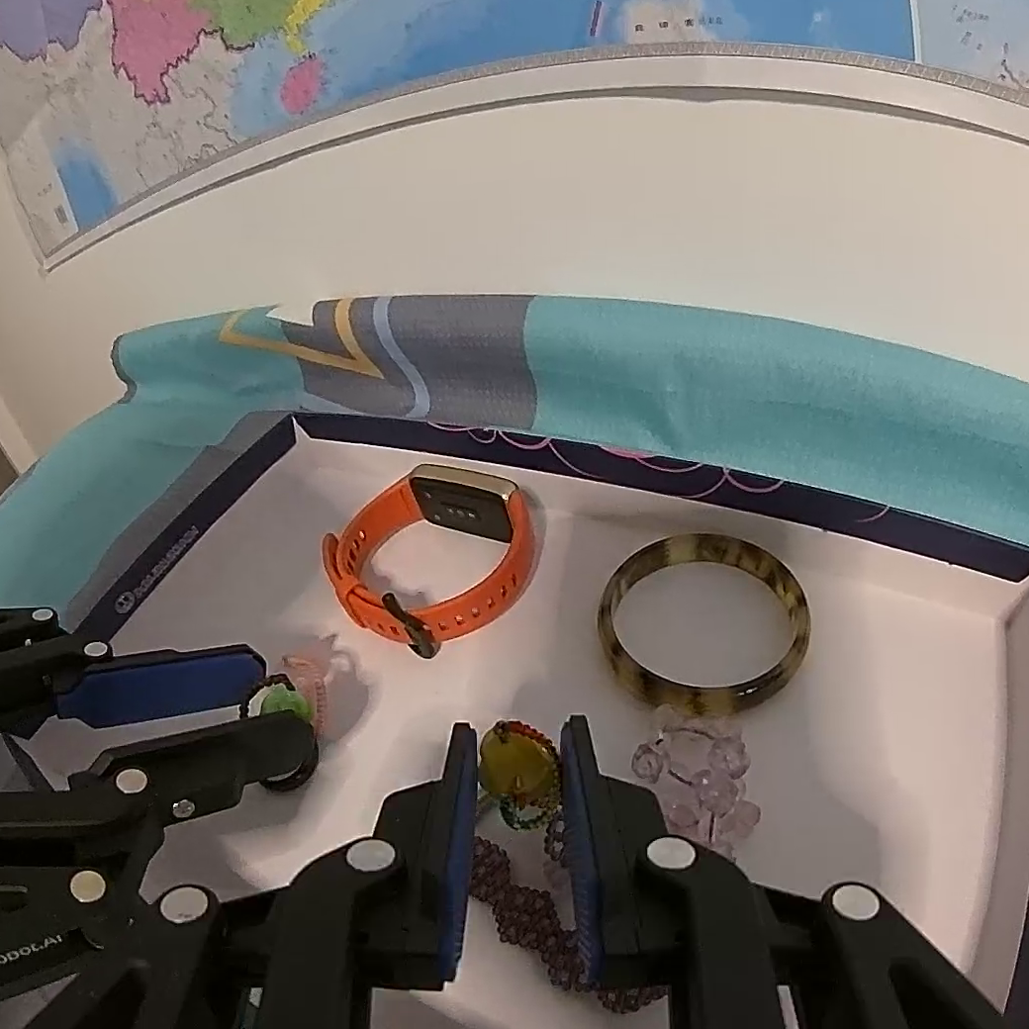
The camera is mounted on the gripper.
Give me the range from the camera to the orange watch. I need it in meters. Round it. around 0.20m
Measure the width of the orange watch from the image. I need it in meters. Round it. around 0.07m
